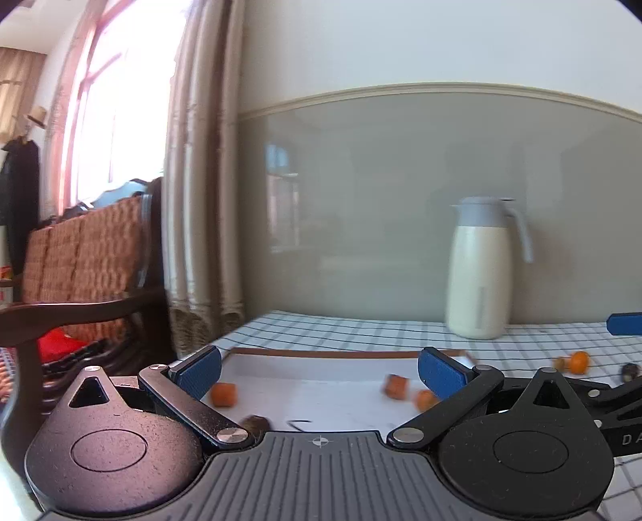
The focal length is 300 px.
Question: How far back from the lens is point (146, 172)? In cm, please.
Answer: about 105.5 cm

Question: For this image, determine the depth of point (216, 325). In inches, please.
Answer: about 29.3 in

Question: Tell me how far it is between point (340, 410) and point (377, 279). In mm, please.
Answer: about 413 mm

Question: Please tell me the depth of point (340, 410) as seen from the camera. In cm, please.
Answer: about 33.2 cm

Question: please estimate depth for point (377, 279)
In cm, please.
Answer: about 69.9 cm

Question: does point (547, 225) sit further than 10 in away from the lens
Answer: yep

